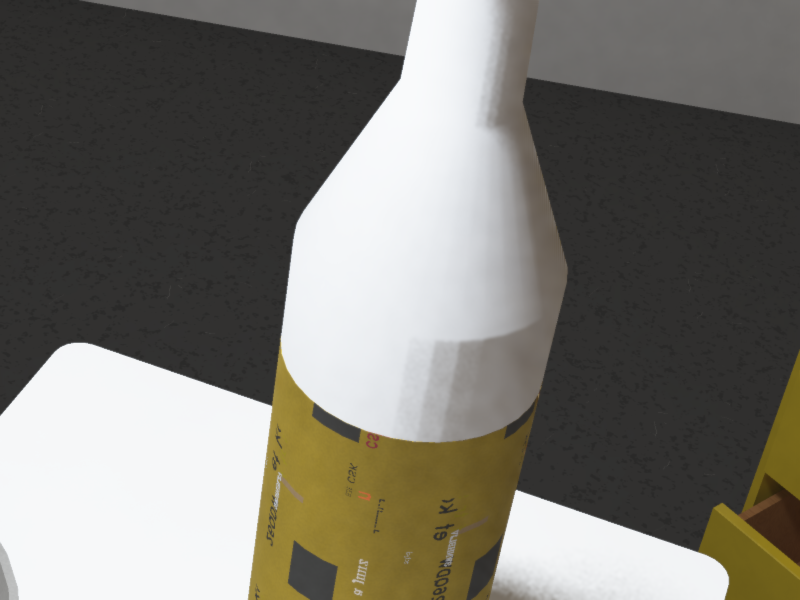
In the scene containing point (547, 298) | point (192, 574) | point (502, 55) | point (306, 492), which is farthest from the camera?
point (192, 574)

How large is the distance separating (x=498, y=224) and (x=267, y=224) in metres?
1.92

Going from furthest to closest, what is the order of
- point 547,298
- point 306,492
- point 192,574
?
point 192,574 → point 306,492 → point 547,298

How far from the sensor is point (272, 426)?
0.52 metres

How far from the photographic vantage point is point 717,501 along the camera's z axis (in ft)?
6.75

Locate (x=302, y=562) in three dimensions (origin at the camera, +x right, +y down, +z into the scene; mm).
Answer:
(-29, 77, 524)

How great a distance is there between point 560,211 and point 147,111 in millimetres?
602

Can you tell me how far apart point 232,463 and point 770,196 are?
2011 millimetres

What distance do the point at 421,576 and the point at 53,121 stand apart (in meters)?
2.06

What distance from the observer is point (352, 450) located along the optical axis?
1.607 feet

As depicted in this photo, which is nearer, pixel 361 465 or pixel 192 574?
pixel 361 465

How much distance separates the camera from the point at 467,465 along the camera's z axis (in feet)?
1.62

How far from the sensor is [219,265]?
2.28 m

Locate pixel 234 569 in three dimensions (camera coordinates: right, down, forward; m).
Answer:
(-0.059, 0.097, 0.641)

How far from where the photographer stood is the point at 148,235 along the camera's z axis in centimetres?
230.8

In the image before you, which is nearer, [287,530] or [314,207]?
[314,207]

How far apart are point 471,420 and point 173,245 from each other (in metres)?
1.84

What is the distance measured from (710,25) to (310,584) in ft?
7.44

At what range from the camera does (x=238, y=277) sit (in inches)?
89.15

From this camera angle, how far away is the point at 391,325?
1.515ft

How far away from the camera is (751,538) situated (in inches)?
60.14

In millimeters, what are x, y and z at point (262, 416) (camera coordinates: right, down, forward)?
(-54, 46, 708)

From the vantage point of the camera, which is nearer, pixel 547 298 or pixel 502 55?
pixel 502 55
